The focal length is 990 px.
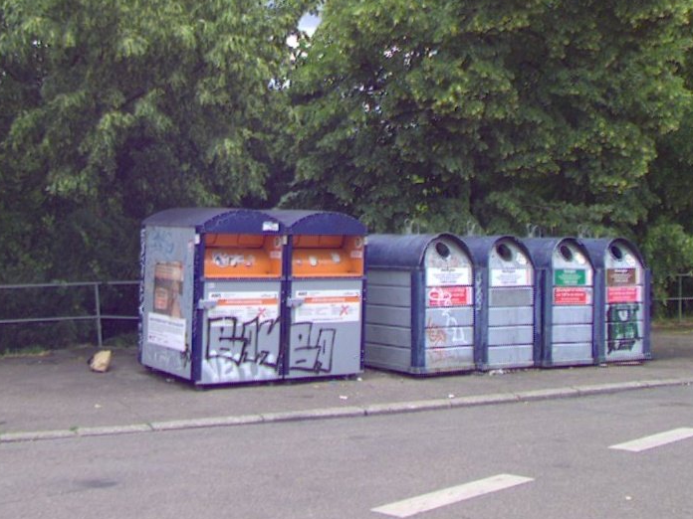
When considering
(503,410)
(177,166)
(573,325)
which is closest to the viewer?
(503,410)

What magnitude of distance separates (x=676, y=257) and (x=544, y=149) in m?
3.93

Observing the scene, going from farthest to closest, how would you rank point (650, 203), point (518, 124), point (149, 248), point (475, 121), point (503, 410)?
point (650, 203)
point (518, 124)
point (475, 121)
point (149, 248)
point (503, 410)

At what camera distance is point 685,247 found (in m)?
19.4

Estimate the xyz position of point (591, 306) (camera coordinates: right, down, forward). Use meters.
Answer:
(3.17, 0.60, 13.95)

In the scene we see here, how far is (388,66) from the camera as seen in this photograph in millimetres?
19632

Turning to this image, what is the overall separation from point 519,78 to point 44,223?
31.2ft

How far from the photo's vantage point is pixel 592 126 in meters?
20.1

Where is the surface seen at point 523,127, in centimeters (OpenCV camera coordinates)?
(293, -217, 1766)

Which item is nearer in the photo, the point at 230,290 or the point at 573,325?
the point at 230,290

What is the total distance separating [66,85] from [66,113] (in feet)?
3.75

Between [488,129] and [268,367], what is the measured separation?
367 inches

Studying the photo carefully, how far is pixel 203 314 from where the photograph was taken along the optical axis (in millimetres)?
10510

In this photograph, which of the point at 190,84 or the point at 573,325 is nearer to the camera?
the point at 190,84

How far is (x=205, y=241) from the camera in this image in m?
11.0

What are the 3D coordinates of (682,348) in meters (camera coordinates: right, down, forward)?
(5.05, 1.31, 16.44)

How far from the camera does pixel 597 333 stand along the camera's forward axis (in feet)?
45.9

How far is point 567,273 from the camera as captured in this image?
13680mm

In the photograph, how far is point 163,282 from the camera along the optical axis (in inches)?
438

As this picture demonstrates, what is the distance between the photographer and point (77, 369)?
11.6 metres

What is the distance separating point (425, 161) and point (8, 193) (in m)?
7.89

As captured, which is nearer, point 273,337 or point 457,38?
point 273,337

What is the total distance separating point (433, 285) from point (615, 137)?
24.7ft
